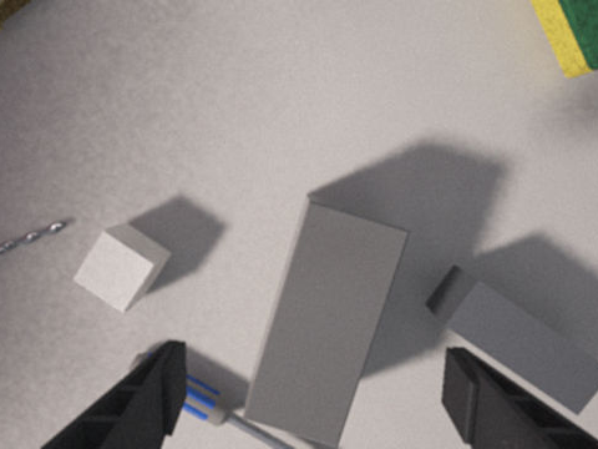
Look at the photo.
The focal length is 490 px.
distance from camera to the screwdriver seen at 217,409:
248 mm
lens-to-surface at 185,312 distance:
258 mm
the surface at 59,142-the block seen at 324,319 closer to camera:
The block seen at 324,319
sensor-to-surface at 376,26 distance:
241 mm
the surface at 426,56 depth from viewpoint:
243 mm
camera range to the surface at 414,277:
256 mm
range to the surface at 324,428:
210 mm
